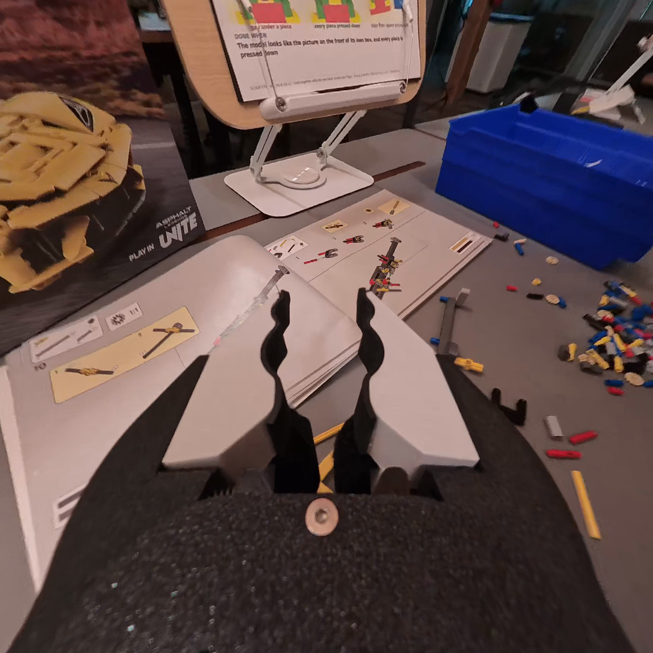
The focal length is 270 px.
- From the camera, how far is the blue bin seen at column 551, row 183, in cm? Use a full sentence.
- In this image, the depth of the blue bin seen at column 551, row 183 is roughly 34.6 centimeters.
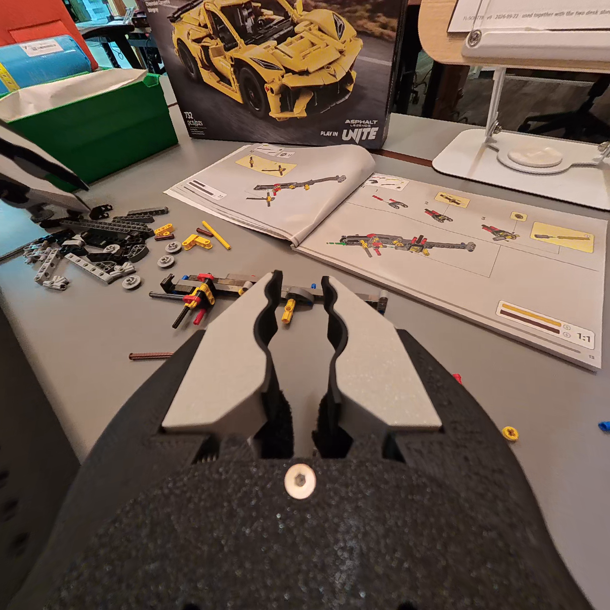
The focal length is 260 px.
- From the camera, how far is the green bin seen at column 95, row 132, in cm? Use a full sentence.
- In this image, the depth of the green bin seen at column 95, row 132 is roughly 40.4 centimeters.
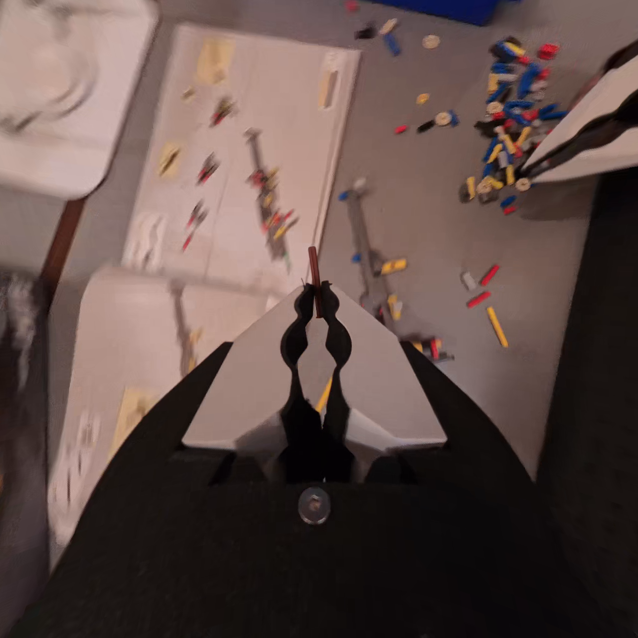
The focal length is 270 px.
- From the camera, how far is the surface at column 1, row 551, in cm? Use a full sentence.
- In this image, the depth of the surface at column 1, row 551 is roughly 22.0 centimeters.
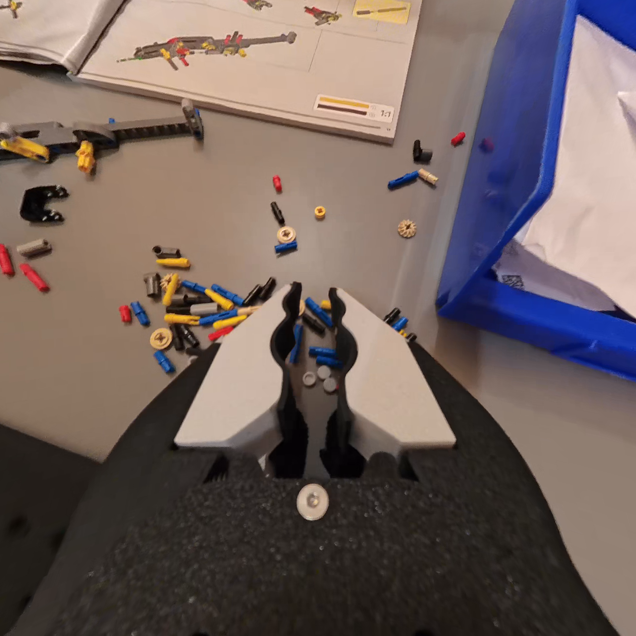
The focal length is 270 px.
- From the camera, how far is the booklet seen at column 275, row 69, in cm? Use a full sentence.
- In this image, the depth of the booklet seen at column 275, row 69 is roughly 22.6 centimeters.
